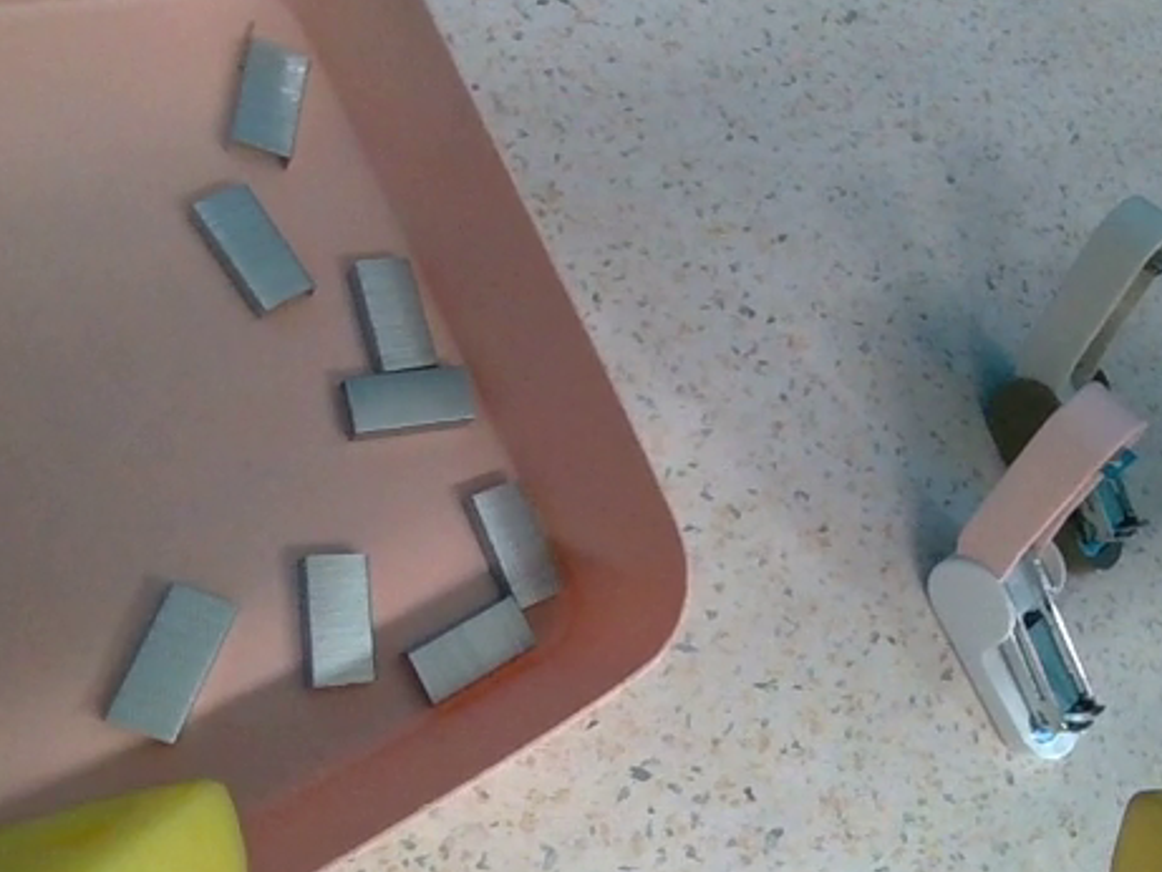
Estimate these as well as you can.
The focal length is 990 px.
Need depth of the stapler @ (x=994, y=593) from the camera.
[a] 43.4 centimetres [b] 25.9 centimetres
[b] 25.9 centimetres
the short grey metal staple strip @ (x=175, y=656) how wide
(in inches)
0.5 inches
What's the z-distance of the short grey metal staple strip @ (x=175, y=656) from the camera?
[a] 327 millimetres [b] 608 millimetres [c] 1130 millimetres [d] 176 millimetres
[d] 176 millimetres
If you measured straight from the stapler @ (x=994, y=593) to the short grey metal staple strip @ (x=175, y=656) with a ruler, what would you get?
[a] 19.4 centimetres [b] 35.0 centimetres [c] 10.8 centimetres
[a] 19.4 centimetres
